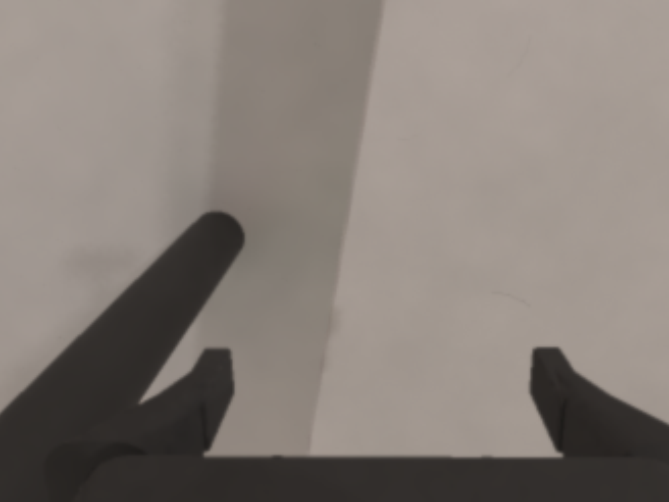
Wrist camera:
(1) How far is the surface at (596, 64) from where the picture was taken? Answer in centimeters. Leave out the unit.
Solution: 24.7
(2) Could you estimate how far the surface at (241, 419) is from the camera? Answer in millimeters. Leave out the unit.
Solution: 1096
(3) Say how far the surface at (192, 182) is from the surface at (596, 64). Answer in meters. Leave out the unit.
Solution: 0.768
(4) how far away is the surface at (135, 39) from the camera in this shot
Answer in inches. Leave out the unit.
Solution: 33.6
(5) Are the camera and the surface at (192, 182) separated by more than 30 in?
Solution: yes
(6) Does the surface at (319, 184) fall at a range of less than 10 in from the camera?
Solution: no
